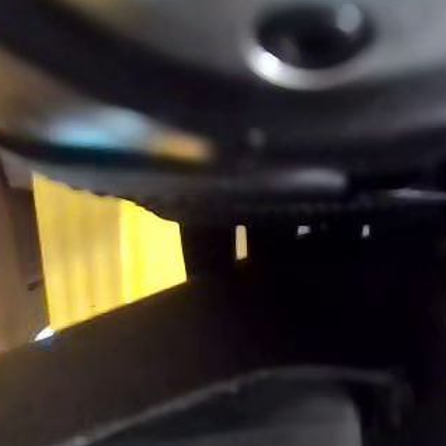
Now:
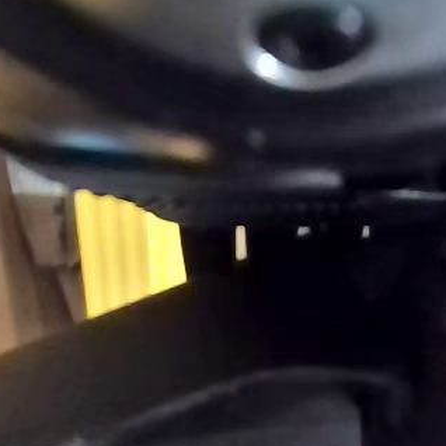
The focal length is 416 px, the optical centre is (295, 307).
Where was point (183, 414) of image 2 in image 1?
on the gripper
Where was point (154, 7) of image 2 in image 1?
on the gripper
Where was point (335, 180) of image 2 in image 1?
on the gripper
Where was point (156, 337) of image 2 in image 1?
on the gripper
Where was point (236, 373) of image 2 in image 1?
on the gripper
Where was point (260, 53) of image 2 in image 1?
moved
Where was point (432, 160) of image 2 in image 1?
on the gripper
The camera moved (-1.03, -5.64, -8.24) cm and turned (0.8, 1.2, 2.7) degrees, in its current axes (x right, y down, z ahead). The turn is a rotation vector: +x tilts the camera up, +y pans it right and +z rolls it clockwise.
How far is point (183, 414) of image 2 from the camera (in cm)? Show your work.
Match in image 1: it moves with the camera, so can't triangulate
Depth ≈ 6.9 cm
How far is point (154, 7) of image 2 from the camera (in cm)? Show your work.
Match in image 1: it moves with the camera, so can't triangulate
Depth ≈ 4.2 cm
